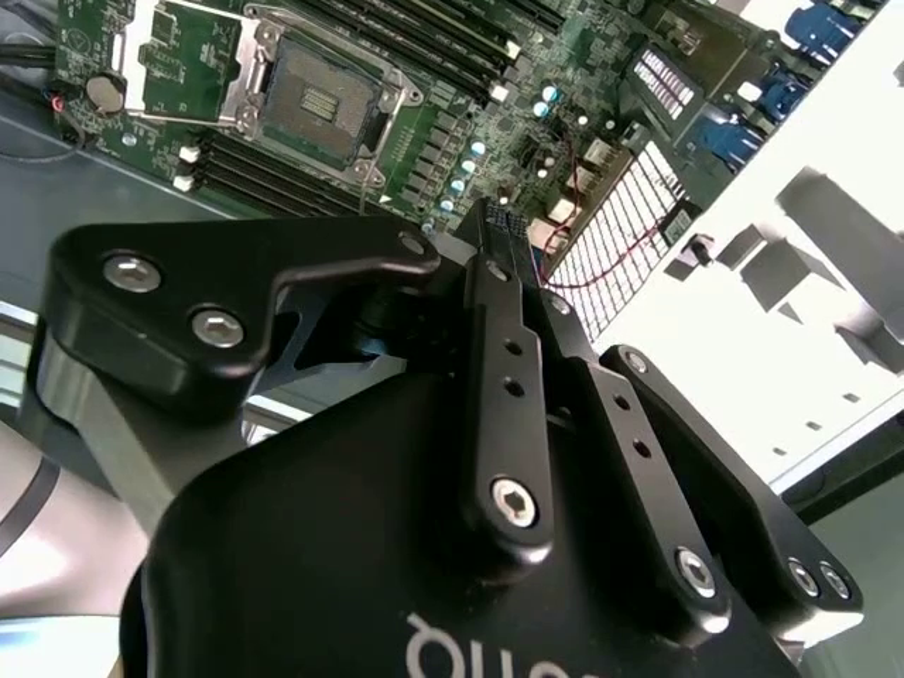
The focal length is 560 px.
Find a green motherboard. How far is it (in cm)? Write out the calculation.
Pixel: (413, 109)
Opposite edges: (72, 115), (612, 115)
Size in the image = 612 - 72 = 540 px
Physical size ≈ 31.9 cm
Distance = focal length × physical size / size in the image = 560 × 31.9 / 540 = 33.1 cm
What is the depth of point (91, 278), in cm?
7.0
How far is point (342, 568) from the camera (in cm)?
6.1
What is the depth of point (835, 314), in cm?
41.0
